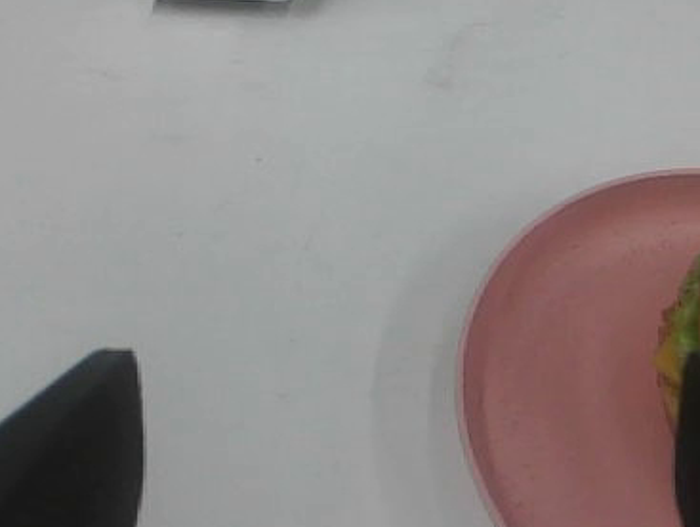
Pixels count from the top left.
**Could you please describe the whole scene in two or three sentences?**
A pink plate sits on a pale, lightly marked surface at the right side of the view, with a partly visible green and yellow-orange item on it. Dark gripper fingers appear at the lower left and lower right edges. A small part of a dark and silvery object can be seen at the top edge.

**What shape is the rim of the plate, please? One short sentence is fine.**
The plate's rim is curved and looks round.

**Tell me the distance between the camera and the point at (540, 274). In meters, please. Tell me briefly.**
About 0.391 m from the camera.

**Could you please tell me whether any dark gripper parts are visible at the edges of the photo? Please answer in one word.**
Yes

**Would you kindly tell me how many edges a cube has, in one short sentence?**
A cube has twelve edges.

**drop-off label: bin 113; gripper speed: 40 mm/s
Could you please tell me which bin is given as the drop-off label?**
Bin 113

